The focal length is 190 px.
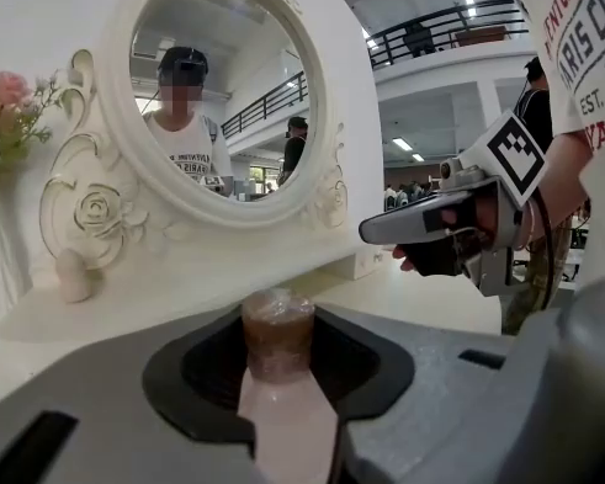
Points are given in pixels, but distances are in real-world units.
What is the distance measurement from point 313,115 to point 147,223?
48.9 centimetres

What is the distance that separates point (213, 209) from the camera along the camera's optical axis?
0.874 ft

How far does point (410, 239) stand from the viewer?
0.166m

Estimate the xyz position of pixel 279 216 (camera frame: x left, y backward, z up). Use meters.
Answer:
(0.047, -0.372, 0.052)

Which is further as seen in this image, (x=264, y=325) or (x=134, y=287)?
(x=134, y=287)

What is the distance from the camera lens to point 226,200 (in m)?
0.282

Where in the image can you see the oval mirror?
(222,96)

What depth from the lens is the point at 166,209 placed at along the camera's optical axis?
22.2cm

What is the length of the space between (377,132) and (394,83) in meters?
2.609

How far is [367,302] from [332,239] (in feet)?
0.734

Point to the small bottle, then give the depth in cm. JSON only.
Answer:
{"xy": [277, 350], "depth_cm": 8.7}

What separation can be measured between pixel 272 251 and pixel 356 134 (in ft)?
1.805

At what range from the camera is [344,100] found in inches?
20.81

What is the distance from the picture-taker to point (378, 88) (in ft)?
8.002

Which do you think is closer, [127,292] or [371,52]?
[127,292]

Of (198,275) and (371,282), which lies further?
(371,282)

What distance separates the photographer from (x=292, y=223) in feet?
1.382

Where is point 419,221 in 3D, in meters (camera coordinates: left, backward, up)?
(-0.104, -0.155, 0.016)

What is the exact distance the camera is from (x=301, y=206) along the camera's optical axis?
0.417 m
